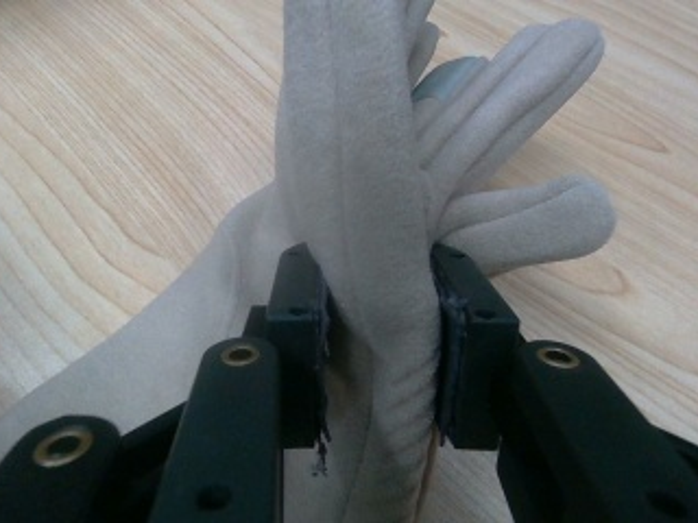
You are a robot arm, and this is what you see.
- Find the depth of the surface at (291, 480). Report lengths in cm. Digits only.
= 8.8
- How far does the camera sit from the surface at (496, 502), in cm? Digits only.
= 11.3
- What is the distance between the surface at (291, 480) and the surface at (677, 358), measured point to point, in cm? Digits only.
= 11.2
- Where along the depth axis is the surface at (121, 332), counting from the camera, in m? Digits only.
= 0.118
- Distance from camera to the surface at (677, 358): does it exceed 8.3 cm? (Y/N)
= Y
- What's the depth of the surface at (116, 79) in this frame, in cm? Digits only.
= 18.5
